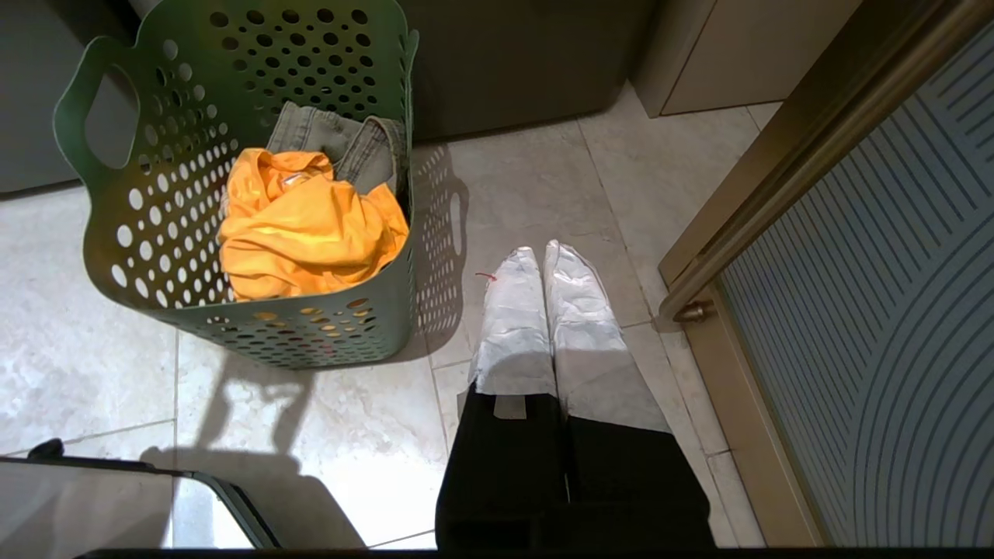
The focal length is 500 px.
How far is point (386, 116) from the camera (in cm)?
70.0
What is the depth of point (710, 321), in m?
0.660
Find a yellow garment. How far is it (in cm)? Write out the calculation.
Location: (312, 235)
Endpoints: (221, 225), (404, 218)
Size in the image = sqrt((404 - 221)^2 + (225 - 218)^2) = 183 px
Physical size: about 20.2 cm
Depth = focal length * physical size / size in the image = 500 * 20.2 / 183 = 55.2 cm
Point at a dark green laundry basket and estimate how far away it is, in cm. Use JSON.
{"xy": [229, 57], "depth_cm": 60.2}
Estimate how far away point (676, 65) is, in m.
0.793
